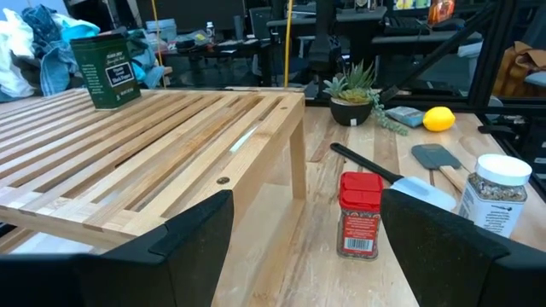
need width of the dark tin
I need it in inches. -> 2.2 in
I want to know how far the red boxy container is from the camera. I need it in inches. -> 11.4 in
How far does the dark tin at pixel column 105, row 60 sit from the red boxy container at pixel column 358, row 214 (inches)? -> 13.1 in
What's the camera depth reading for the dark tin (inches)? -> 12.5 in
